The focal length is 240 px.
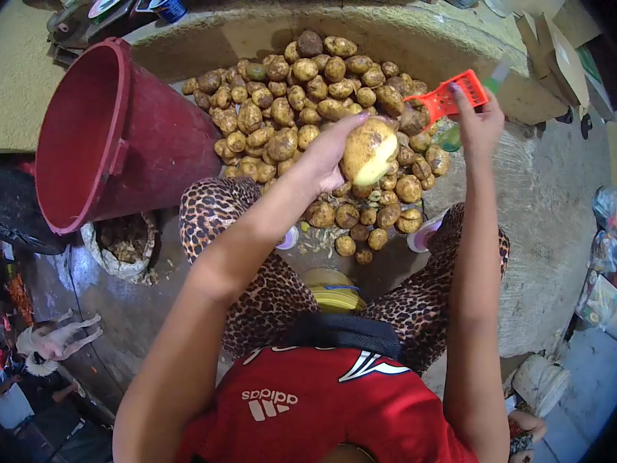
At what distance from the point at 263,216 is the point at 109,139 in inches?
11.34

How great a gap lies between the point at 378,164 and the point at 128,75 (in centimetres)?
43.4

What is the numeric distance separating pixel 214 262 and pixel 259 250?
59 mm

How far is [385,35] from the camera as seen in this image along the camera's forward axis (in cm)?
44.2

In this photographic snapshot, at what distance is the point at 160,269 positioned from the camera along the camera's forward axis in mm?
830

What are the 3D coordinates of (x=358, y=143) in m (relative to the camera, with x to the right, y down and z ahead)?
(0.061, -0.106, 0.272)

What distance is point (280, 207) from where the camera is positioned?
289 millimetres

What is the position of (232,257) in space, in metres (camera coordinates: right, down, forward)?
(-0.092, 0.031, 0.278)

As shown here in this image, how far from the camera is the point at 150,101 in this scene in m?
0.339

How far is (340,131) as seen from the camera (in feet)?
0.878

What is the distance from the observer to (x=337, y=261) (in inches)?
31.36

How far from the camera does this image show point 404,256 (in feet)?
2.582

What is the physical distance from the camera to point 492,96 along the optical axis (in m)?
0.196

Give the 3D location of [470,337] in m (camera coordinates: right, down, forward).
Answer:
(0.223, 0.144, 0.246)

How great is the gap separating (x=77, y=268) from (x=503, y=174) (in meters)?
2.072

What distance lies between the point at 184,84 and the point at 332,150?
2.669 ft

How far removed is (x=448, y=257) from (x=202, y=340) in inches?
15.36

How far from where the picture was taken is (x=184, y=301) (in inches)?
9.88
